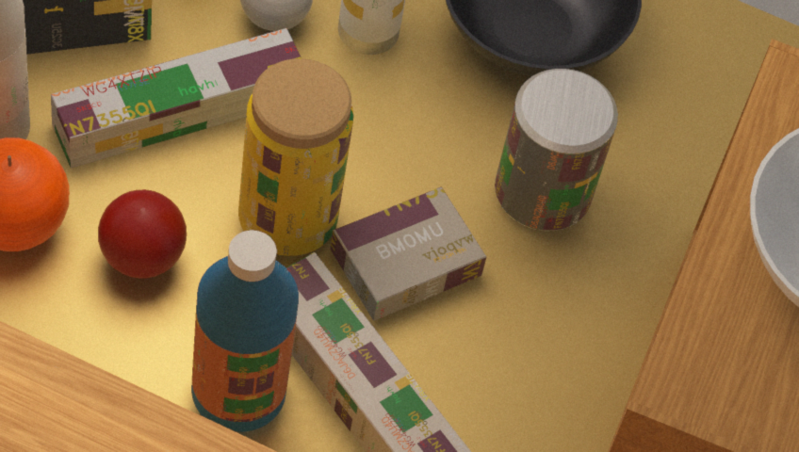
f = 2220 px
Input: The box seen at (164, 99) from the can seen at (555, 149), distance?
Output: 0.29 meters
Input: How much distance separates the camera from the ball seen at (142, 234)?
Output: 1.54 meters
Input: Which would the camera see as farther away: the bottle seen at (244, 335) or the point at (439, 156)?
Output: the point at (439, 156)
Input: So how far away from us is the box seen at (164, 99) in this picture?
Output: 1.63 meters
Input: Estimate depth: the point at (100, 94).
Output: 1.62 meters
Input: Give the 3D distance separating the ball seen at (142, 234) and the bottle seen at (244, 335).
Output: 0.16 meters
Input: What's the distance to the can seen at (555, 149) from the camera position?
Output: 1.56 meters
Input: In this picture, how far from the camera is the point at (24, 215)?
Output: 1.54 meters
